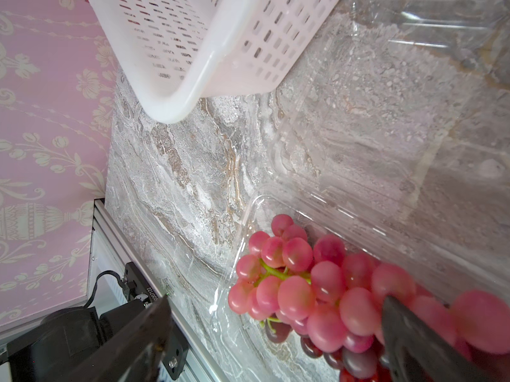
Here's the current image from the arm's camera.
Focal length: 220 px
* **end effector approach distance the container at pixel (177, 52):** 13.6 cm
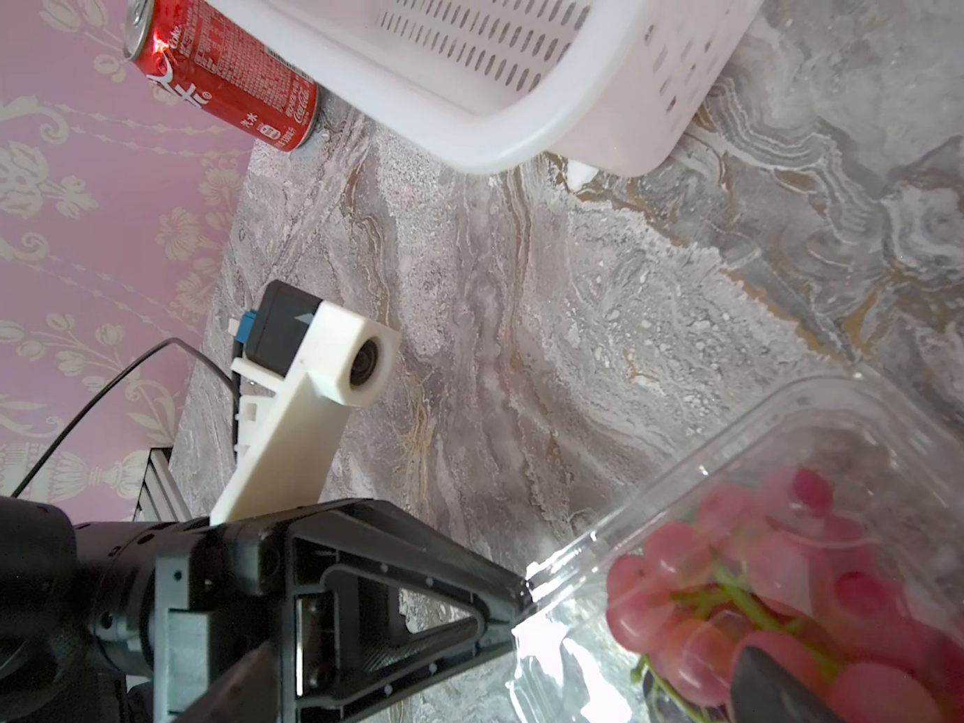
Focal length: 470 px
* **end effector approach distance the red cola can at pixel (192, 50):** 30.5 cm
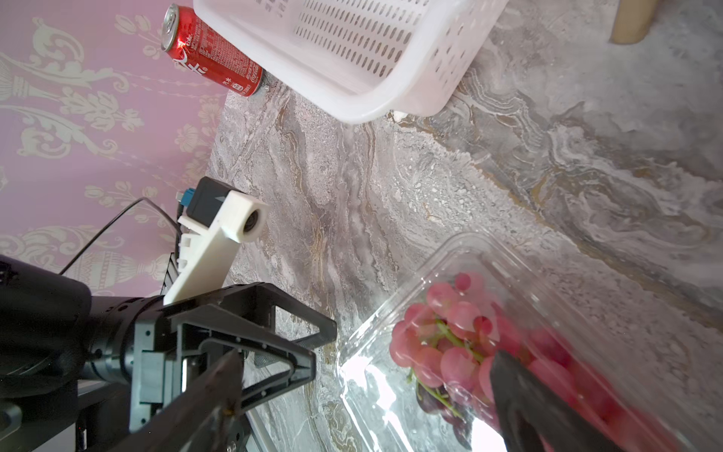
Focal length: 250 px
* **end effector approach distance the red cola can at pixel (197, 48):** 30.9 cm
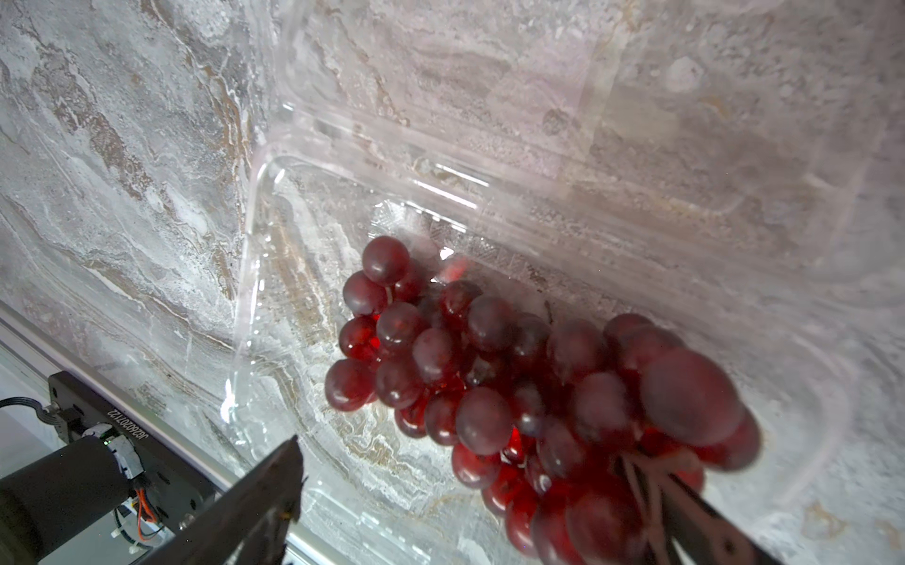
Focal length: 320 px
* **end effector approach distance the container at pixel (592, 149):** 6.6 cm
